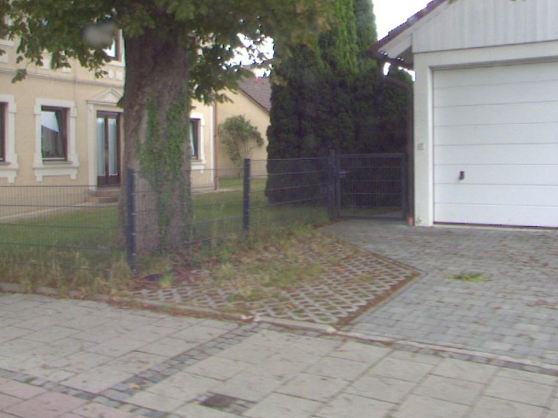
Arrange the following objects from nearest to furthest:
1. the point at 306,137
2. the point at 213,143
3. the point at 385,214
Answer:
the point at 385,214, the point at 306,137, the point at 213,143

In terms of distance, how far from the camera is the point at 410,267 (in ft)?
23.3

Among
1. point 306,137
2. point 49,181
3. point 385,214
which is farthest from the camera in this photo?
point 49,181

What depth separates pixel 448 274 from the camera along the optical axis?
6.81 meters

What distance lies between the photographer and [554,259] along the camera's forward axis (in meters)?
7.32

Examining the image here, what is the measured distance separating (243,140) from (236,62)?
2126 cm

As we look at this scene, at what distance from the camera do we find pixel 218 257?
7.53m

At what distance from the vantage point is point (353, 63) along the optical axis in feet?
51.0

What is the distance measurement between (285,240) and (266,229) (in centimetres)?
43

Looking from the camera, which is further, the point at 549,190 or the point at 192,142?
the point at 549,190

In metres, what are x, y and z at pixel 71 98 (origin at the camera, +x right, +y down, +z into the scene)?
(-5.47, -2.79, 16.64)

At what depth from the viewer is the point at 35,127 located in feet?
51.4

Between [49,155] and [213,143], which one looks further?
[213,143]

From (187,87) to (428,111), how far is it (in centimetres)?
376

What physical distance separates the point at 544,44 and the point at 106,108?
1243cm

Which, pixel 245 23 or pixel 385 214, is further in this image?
pixel 385 214

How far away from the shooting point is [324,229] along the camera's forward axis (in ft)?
32.1

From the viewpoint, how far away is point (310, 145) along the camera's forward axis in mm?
13987

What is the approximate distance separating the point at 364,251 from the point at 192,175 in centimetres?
230

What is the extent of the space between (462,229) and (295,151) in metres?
5.61

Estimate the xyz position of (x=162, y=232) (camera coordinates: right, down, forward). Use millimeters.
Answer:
(-1379, 258, 7592)

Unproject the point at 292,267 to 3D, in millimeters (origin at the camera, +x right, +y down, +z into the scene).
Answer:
(137, 617, 7190)

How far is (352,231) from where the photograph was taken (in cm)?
953
